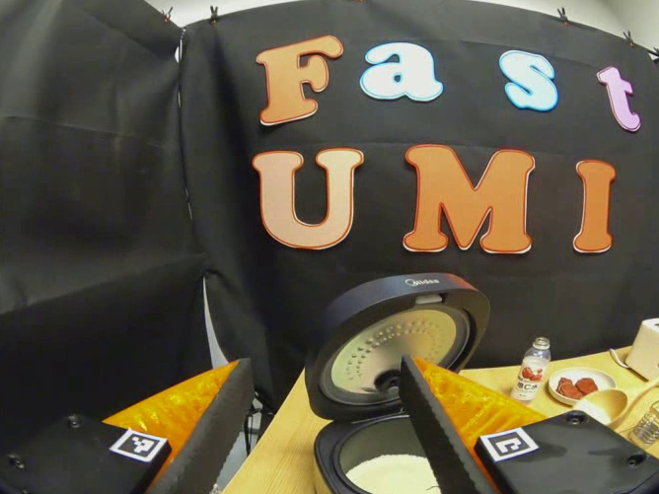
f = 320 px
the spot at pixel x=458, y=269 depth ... 808 mm
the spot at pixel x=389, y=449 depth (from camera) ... 395 mm
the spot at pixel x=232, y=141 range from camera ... 938 mm
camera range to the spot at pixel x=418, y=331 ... 349 mm
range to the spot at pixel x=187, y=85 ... 858 mm
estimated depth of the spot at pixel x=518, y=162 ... 718 mm
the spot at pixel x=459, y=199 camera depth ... 778 mm
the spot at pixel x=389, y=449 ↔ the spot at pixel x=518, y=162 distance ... 814 mm
